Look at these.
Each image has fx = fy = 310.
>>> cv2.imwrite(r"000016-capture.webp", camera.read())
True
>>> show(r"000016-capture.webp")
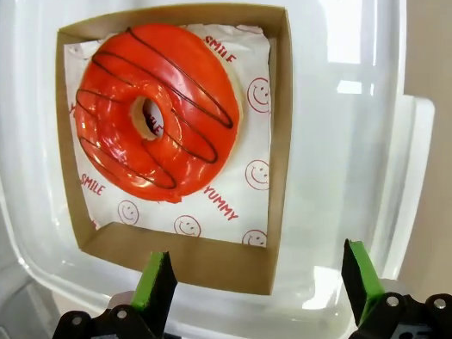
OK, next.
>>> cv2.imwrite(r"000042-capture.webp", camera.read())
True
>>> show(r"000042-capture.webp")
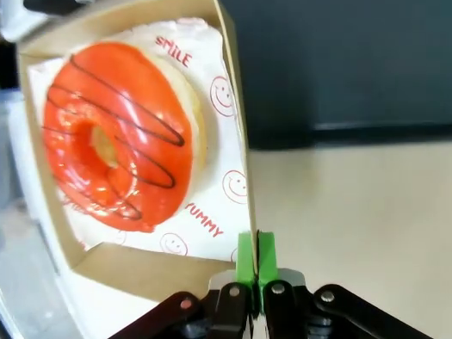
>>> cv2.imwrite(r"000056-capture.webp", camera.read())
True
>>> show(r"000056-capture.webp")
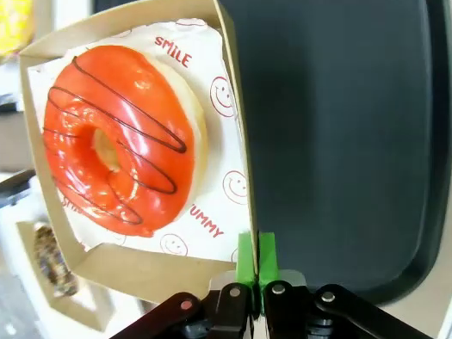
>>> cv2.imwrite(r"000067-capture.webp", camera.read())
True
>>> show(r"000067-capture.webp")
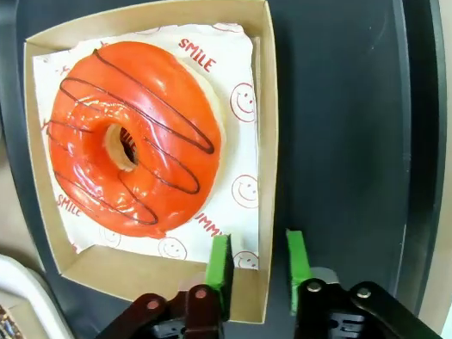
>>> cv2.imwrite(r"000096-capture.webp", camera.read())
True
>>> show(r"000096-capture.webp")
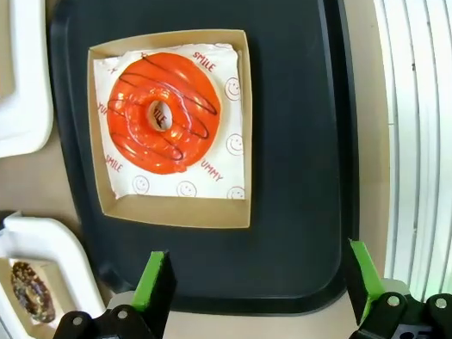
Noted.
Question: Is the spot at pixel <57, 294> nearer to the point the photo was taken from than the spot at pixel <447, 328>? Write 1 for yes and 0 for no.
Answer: 0

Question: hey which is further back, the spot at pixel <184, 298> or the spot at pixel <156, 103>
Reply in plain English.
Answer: For the spot at pixel <184, 298> versus the spot at pixel <156, 103>, the deeper object is the spot at pixel <184, 298>.

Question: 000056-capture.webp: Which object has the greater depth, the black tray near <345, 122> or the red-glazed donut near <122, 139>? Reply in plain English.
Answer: Between the black tray near <345, 122> and the red-glazed donut near <122, 139>, the greater distance from the camera belongs to the black tray.

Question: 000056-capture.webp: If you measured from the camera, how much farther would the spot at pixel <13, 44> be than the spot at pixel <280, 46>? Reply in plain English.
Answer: The difference in camera distance, the spot at pixel <13, 44> minus the spot at pixel <280, 46>, is 2.6in.

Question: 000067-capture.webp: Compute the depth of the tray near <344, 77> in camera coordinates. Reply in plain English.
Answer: Measured from the camera, the tray near <344, 77> is 5.2in away.

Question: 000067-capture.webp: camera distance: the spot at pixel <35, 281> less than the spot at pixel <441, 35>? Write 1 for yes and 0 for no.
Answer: 0

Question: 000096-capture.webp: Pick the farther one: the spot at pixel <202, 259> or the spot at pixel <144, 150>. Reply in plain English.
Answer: Comparing how far the spot at pixel <202, 259> and the spot at pixel <144, 150> are from the camera, the farther is the spot at pixel <202, 259>.

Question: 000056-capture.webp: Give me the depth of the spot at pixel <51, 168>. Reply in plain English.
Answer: The distance from the camera to the spot at pixel <51, 168> comes out to 5.7in.

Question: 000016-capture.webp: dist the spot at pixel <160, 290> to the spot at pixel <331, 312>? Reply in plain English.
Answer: The distance of the spot at pixel <160, 290> from the spot at pixel <331, 312> is about 5.0in.

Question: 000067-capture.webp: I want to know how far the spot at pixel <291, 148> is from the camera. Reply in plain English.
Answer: The depth at the spot at pixel <291, 148> is 5.8in.

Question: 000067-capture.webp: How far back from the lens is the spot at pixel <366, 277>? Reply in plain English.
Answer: The distance from the camera to the spot at pixel <366, 277> is 6.1in.

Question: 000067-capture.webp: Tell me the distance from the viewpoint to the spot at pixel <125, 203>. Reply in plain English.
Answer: The image puts the spot at pixel <125, 203> at a depth of 5.4in.

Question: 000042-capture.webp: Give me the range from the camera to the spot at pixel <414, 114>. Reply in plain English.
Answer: The spot at pixel <414, 114> appears at a camera distance of 8.5in.

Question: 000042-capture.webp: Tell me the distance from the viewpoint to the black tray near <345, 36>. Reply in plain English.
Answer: The depth at the black tray near <345, 36> is 8.6in.

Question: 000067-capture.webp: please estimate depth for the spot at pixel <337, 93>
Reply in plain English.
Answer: The spot at pixel <337, 93> sits 5.3in from the camera.

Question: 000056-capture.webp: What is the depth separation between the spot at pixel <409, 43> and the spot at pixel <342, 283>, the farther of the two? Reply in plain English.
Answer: Depth-wise, the spot at pixel <342, 283> exceeds the spot at pixel <409, 43> by 2.5in.

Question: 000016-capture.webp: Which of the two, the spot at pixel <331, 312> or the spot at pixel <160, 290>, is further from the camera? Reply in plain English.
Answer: Seen from the camera, of the spot at pixel <331, 312> and the spot at pixel <160, 290> the further one is the spot at pixel <331, 312>.

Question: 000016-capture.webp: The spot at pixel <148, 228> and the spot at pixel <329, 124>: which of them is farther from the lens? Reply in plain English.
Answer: Comparing how far the spot at pixel <148, 228> and the spot at pixel <329, 124> are from the camera, the farther is the spot at pixel <148, 228>.

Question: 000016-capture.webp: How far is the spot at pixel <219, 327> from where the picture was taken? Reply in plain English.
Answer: The z-distance from the camera to the spot at pixel <219, 327> is 7.8in.

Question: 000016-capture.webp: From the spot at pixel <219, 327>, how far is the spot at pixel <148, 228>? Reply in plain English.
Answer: distance from the spot at pixel <219, 327> to the spot at pixel <148, 228> is roughly 3.3in

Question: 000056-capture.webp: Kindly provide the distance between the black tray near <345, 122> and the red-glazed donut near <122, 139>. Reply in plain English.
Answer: The actual distance between the black tray near <345, 122> and the red-glazed donut near <122, 139> is close to 5.6in.

